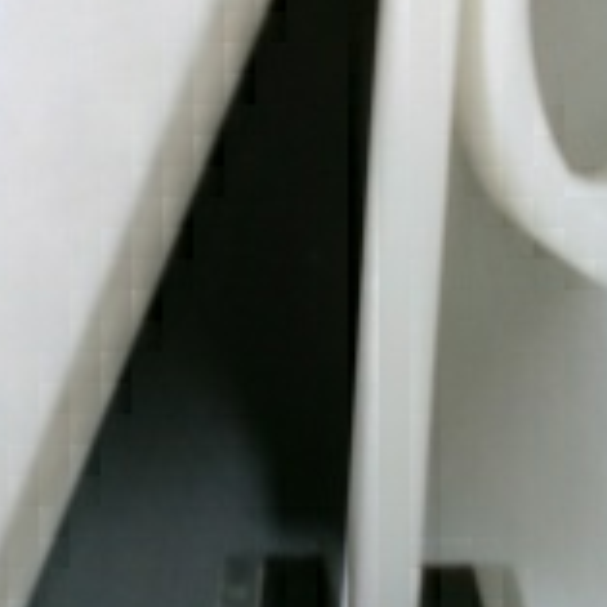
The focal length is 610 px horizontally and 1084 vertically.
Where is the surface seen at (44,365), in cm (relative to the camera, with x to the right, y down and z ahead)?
(-2.9, 0.4, 7.1)

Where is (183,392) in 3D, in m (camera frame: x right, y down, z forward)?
(-0.020, 0.008, 0.104)

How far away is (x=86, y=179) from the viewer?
0.225 feet

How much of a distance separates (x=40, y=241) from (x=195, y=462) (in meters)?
0.042

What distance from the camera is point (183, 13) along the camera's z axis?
67 millimetres

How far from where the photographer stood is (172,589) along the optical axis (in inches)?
4.25

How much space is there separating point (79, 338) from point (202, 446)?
0.037 meters

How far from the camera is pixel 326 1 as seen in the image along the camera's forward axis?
0.316 feet

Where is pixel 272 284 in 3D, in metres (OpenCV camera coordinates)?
(-0.005, -0.002, 0.101)

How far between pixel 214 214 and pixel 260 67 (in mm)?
15

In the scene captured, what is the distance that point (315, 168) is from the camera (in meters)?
0.099

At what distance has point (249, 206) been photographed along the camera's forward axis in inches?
3.95

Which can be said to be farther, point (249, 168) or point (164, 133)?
point (249, 168)

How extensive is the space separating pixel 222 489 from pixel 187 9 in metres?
0.053

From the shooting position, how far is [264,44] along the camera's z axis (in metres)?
0.097

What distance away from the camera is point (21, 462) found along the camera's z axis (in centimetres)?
7.2

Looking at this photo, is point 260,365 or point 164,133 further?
point 260,365

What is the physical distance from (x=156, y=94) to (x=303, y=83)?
0.114 feet

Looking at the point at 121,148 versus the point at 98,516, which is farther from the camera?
the point at 98,516

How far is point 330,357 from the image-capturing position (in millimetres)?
103

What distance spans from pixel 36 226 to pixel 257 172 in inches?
1.52
